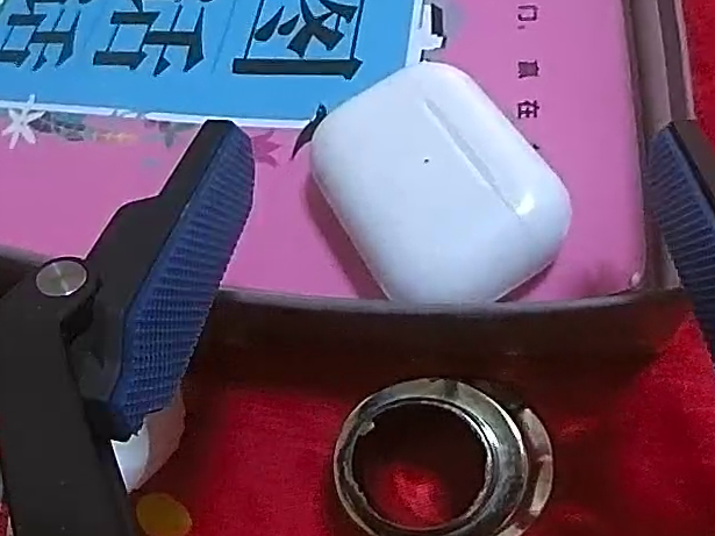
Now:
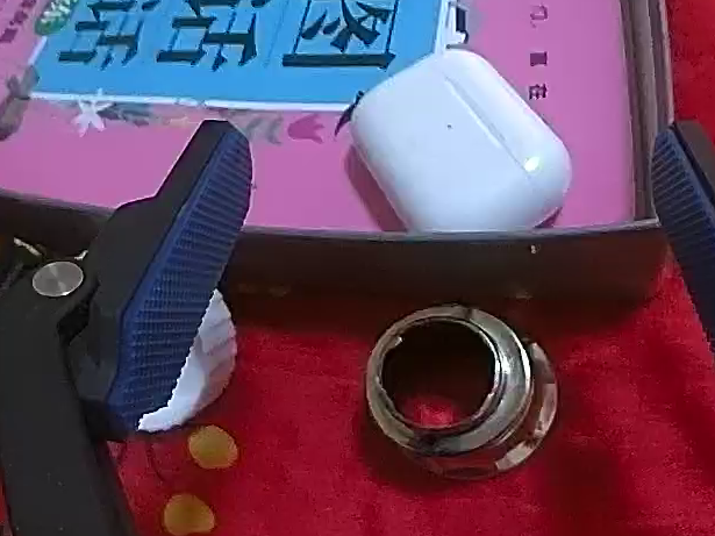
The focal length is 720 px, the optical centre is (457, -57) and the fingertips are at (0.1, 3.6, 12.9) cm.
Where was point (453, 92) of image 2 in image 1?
[431, 115]
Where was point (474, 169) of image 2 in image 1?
[456, 210]
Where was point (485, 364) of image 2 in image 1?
[471, 450]
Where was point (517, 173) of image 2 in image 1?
[508, 217]
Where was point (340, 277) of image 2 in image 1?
[307, 324]
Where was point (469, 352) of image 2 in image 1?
[451, 439]
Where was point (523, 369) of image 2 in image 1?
[516, 447]
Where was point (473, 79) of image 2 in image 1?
[454, 99]
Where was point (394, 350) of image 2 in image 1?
[365, 436]
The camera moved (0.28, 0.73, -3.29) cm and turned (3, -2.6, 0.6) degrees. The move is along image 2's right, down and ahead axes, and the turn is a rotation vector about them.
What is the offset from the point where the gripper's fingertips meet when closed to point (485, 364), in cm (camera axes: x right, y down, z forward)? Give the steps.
In image 1: (471, 450)
Lens distortion: too large to triangulate
Estimated depth ≈ 13.6 cm
Right of the camera ≈ 0.6 cm
Down from the camera ≈ 9.1 cm
From the fingertips = (right, down, depth) − fingertips = (0.6, 9.1, 13.6) − (0.1, 3.6, 12.9) = (0.5, 5.5, 0.7) cm
Between the fingers? no
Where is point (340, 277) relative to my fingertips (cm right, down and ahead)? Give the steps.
In image 1: (307, 324)
Lens distortion: too large to triangulate
Estimated depth ≈ 16.0 cm
Right of the camera ≈ -2.8 cm
Down from the camera ≈ 8.1 cm
From the fingertips = (right, down, depth) − fingertips = (-2.8, 8.1, 16.0) − (0.1, 3.6, 12.9) = (-2.9, 4.5, 3.1) cm
Between the fingers? no
